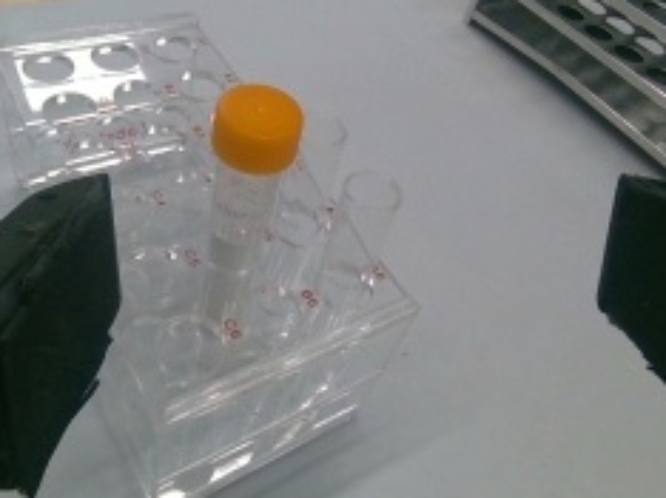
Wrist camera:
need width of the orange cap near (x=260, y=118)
2.0 centimeters
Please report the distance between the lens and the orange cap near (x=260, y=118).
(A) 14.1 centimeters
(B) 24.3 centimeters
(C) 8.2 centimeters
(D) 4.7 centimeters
(A) 14.1 centimeters
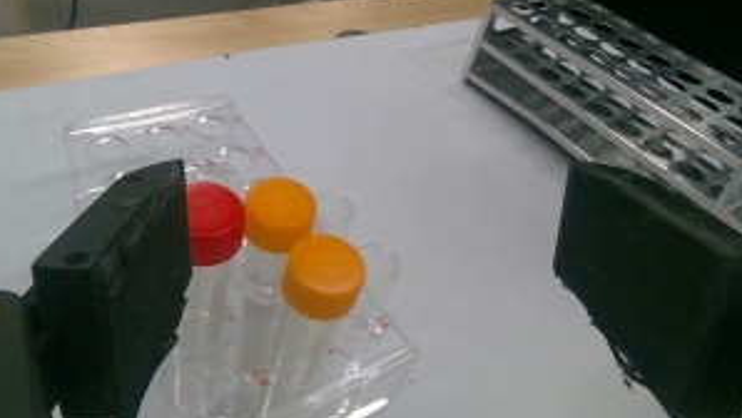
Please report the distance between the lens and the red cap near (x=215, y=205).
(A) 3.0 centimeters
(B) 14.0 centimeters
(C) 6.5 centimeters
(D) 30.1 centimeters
(B) 14.0 centimeters
